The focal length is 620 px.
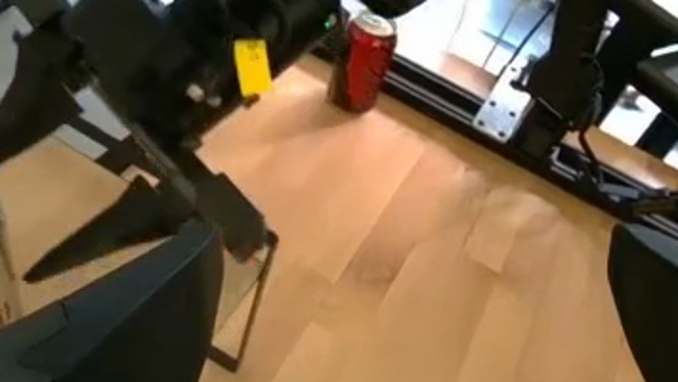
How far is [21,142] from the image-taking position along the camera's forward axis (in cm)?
32.0

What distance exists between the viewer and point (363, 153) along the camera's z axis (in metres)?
0.746

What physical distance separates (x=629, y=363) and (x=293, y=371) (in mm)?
351

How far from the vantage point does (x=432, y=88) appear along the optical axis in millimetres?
860

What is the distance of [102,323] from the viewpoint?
71 millimetres

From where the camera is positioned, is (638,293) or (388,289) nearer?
(638,293)

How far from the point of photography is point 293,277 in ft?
1.978

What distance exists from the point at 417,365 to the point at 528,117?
1.236 feet

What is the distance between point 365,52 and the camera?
0.722 m

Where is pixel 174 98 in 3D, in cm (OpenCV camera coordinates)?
(-7.6, -4.3, 28.5)

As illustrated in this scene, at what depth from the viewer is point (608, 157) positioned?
863mm

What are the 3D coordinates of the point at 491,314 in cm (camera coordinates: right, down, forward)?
(15.6, 12.4, 63.6)

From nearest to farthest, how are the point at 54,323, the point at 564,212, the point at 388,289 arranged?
the point at 54,323 → the point at 388,289 → the point at 564,212

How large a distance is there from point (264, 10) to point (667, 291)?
9.54 inches

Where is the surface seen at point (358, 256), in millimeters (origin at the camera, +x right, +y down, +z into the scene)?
(20, 66, 642)

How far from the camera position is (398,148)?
771 millimetres

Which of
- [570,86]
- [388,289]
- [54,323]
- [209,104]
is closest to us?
[54,323]

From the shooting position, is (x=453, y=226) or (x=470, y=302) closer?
(x=470, y=302)

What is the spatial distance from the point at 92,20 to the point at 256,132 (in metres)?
0.449

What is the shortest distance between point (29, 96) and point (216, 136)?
1.289ft

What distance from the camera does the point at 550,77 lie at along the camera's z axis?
697 millimetres

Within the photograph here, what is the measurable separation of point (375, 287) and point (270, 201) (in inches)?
5.62

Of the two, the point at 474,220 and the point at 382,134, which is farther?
the point at 382,134
